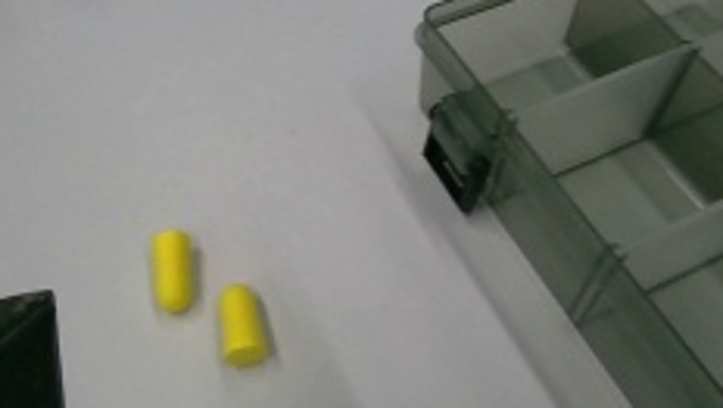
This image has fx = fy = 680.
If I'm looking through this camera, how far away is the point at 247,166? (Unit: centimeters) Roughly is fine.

That's 24 cm.

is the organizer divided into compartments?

yes, it is

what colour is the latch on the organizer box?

black

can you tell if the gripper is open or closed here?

can't tell, only one dark edge visible

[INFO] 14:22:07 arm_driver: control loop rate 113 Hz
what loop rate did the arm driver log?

113 Hz

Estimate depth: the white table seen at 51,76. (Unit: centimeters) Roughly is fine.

I'd estimate 27 cm.

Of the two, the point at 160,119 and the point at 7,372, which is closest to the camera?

The point at 7,372, it seems.

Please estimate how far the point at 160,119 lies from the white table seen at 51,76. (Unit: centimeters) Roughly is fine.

It comes to 5 cm.

